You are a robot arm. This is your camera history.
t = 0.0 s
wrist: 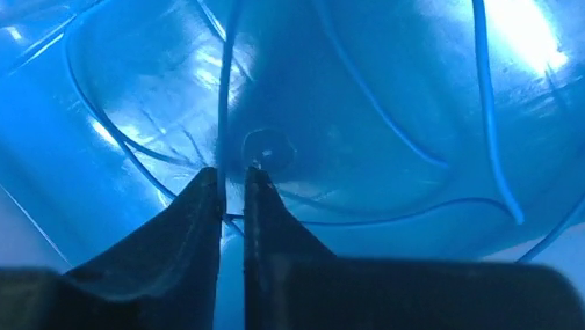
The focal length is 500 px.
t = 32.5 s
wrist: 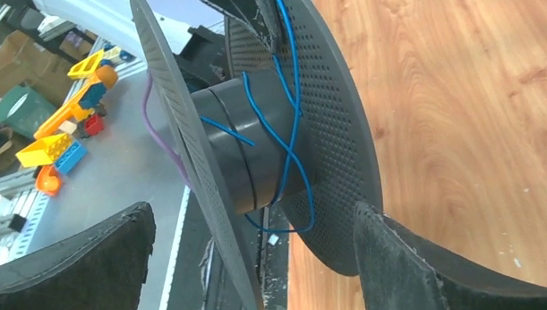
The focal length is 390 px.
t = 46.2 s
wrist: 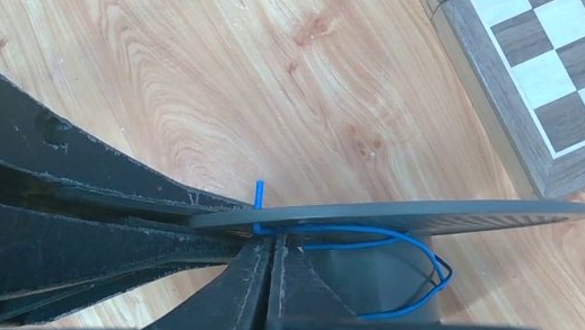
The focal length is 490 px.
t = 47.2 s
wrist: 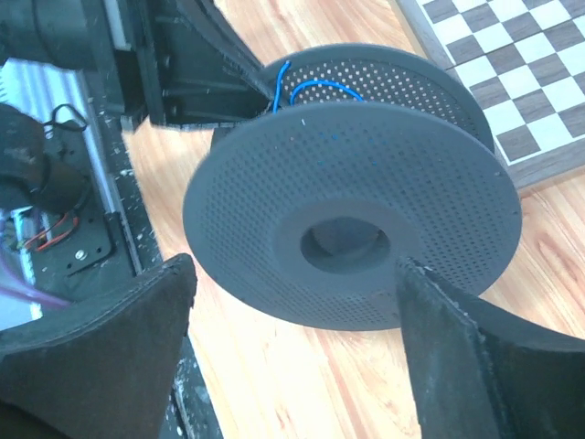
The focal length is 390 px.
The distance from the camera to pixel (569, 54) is 376mm.
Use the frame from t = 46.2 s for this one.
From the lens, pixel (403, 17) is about 341mm away.
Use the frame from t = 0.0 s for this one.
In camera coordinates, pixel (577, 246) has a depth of 147mm.
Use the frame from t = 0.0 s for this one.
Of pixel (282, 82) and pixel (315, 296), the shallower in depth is pixel (315, 296).
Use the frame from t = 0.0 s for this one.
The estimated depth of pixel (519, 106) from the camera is 135mm.
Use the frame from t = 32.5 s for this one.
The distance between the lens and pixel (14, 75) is 2874mm.
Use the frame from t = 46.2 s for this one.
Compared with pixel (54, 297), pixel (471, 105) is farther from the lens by 202mm.
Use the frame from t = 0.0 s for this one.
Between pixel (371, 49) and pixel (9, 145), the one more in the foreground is pixel (371, 49).
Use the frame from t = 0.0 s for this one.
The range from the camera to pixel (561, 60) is 128mm.
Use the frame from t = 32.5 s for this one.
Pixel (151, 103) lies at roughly 738mm from the camera.
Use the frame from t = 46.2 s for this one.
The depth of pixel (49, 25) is 346mm.
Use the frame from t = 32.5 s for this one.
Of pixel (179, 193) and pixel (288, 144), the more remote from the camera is pixel (179, 193).
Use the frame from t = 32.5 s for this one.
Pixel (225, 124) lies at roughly 199mm from the camera.
